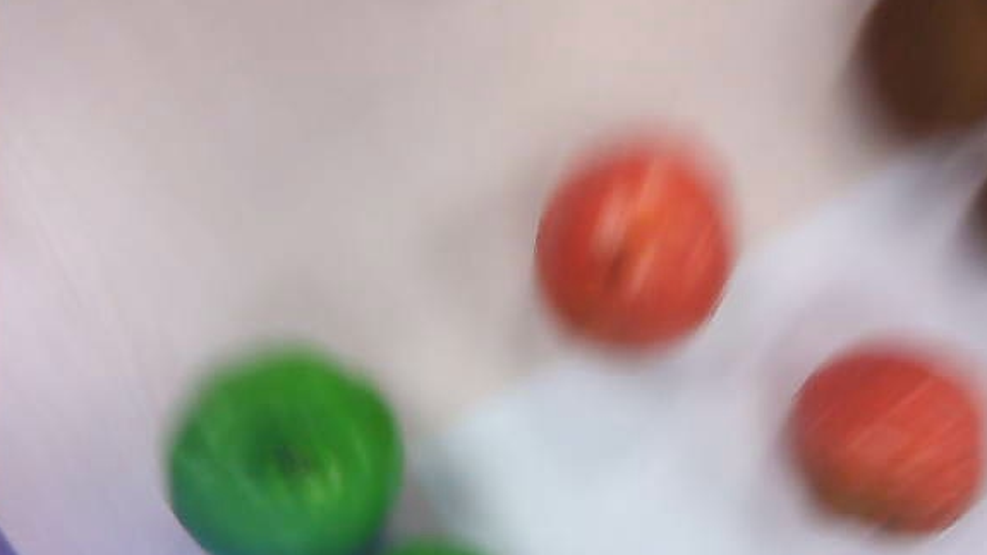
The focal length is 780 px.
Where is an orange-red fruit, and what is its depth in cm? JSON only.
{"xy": [886, 423], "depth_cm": 28.3}
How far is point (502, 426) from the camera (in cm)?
33.8
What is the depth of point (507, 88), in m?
0.347
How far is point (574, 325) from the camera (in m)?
0.294
